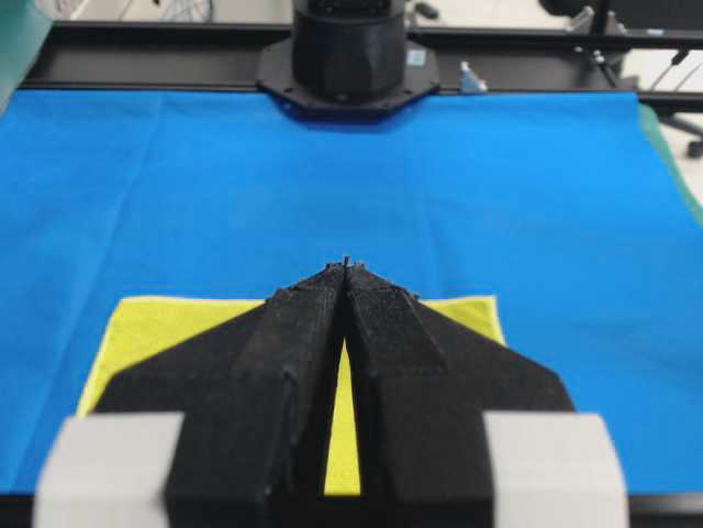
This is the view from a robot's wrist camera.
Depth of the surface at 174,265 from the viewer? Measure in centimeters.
55.2 cm.
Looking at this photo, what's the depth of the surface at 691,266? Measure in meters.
0.546 m.
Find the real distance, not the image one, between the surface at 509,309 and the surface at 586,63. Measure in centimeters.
74.2 cm.
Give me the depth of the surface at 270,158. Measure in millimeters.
663 mm.
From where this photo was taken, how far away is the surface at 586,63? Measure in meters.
0.796 m.
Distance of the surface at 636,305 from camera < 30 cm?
Nope.
